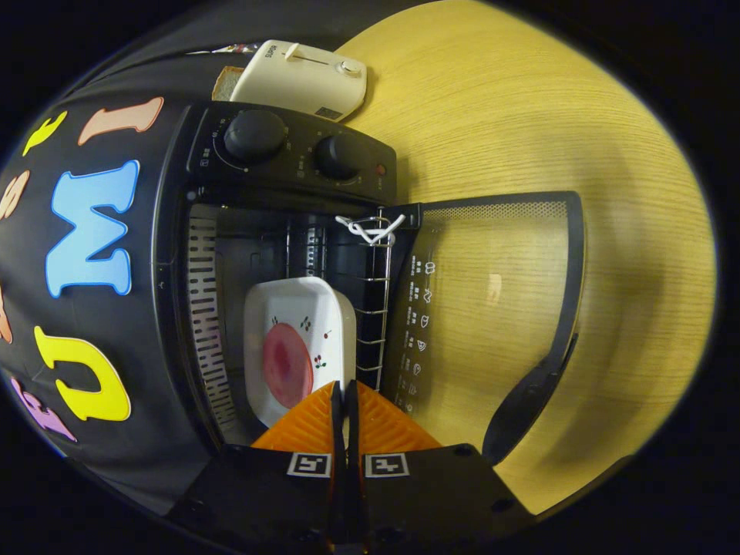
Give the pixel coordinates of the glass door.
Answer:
[499, 308]

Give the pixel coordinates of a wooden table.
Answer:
[506,116]

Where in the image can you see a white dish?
[302, 308]

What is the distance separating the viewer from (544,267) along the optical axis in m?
0.128

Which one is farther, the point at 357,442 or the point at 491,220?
the point at 491,220

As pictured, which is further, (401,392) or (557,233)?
(401,392)

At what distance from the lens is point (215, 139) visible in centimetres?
9.9

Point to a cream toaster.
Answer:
(302, 77)

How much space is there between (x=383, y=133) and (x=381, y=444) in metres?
0.295

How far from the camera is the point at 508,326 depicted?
0.145 m

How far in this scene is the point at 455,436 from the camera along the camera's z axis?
0.527 ft

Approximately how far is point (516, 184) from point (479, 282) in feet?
0.278

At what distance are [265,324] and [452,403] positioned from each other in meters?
0.185

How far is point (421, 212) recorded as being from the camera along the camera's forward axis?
0.171 meters

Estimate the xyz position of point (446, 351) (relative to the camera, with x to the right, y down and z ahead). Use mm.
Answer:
(60, 65, 176)

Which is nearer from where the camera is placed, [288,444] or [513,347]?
[288,444]

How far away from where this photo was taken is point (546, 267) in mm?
127

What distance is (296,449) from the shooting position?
68mm

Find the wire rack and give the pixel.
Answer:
(371, 308)

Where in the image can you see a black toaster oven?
(283,231)

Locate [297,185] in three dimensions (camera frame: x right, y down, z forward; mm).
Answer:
(-44, -66, 139)

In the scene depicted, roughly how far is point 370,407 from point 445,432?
4.76 inches

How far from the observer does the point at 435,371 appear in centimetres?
18.2
